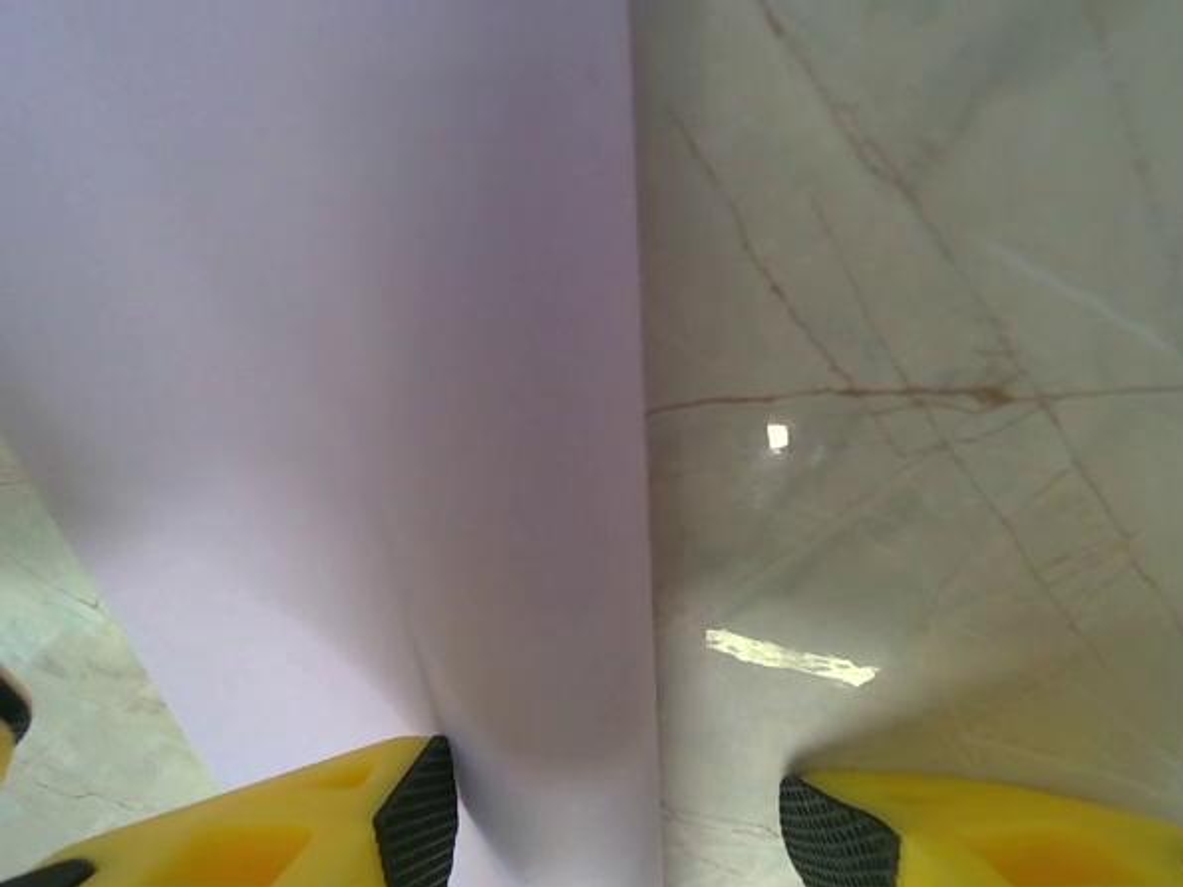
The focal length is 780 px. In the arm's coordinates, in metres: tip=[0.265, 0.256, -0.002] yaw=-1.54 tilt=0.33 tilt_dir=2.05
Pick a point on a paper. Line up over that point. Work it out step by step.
Paper: at (358, 358)
Spot straight below the gripper: (643, 762)
Gap right in the image: about -0.026 m
Gap up in the image: about 0.051 m
Image right, in the arm's axes = (cos(yaw), sin(yaw)) = (cos(-1.54), sin(-1.54)) = (0.031, -1.000)
Image up, in the arm's axes = (-sin(yaw), cos(yaw)) = (1.000, 0.031)
Move = gap right * image right + gap up * image up = -0.026 * (0.031, -1.000) + 0.051 * (1.000, 0.031) = (0.050, 0.028) m
Target = tip + move = (0.265, 0.256) + (0.050, 0.028) = (0.315, 0.284) m
Distance to move = sqrt(0.050^2 + 0.028^2) = 0.057 m
Lined up already (within 0.02 m)? 0.057 >= 0.02, so no
